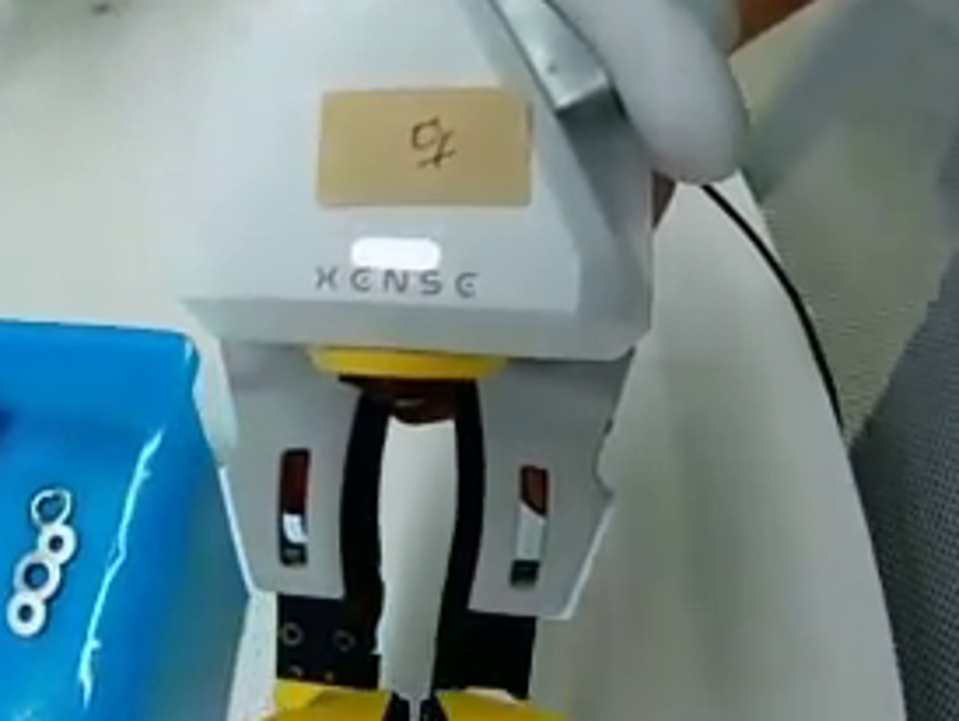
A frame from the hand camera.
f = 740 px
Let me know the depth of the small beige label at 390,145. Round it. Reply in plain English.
The camera is 9 cm from the small beige label at 390,145.
